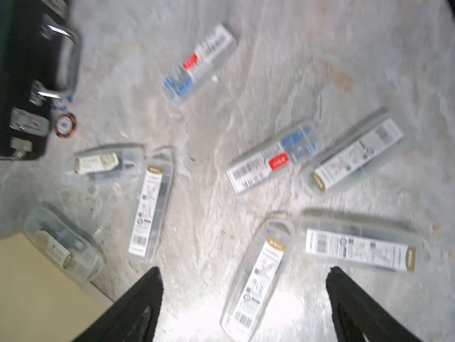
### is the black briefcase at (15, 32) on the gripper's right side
No.

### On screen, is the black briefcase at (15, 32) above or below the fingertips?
Above.

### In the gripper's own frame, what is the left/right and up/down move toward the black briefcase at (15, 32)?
32.8 cm to the left / 12.9 cm up.

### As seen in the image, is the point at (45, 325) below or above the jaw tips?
Below.

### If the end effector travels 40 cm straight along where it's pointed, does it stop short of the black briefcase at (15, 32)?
No.

